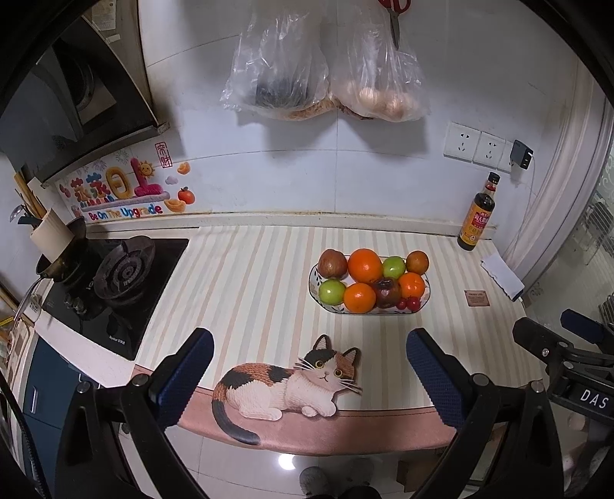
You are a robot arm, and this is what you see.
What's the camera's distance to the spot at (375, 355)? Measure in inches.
I'd estimate 16 in.

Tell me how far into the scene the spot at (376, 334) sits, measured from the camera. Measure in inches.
It's 17 in away.

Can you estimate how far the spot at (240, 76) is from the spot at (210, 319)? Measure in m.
Best guess: 0.48 m.

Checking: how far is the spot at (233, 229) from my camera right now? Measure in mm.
It's roughly 671 mm from the lens.

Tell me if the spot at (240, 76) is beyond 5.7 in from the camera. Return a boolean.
true

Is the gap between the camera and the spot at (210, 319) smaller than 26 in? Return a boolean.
true

